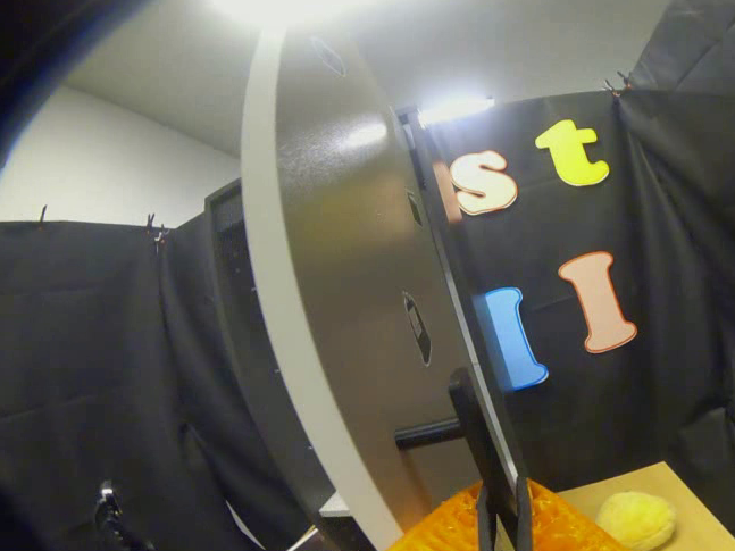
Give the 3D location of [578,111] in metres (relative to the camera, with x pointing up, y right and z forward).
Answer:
(0.686, 0.646, 1.002)

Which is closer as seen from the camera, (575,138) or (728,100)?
(728,100)

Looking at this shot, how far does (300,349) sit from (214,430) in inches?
50.42

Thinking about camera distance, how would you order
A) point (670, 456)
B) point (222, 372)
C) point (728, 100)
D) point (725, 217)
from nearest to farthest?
point (728, 100) < point (725, 217) < point (670, 456) < point (222, 372)

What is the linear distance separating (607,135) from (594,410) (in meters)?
1.032

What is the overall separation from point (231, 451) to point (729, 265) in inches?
65.42

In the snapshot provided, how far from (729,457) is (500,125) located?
1454 millimetres

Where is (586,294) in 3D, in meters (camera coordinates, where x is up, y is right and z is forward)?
(-0.049, 0.613, 0.893)

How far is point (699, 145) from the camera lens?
568mm

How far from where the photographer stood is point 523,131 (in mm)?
1048

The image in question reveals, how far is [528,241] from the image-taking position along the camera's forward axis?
3.184 ft

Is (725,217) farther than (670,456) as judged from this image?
No

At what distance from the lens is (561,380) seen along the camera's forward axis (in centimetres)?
86.9

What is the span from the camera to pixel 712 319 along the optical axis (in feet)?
2.254

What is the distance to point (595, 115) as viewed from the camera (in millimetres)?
980

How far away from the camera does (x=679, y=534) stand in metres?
0.333

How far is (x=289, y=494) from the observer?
1.019 meters
